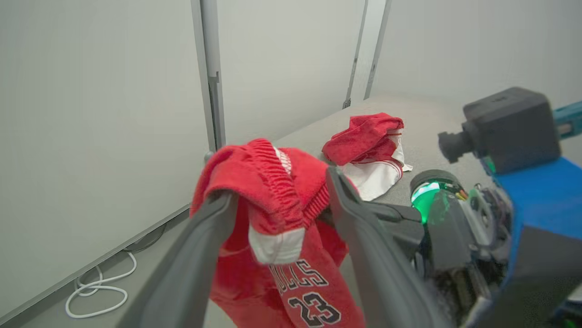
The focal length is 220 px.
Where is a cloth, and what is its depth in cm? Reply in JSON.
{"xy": [362, 148], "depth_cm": 43.0}
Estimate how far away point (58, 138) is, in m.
0.44
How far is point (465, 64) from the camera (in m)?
1.11
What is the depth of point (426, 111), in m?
0.92
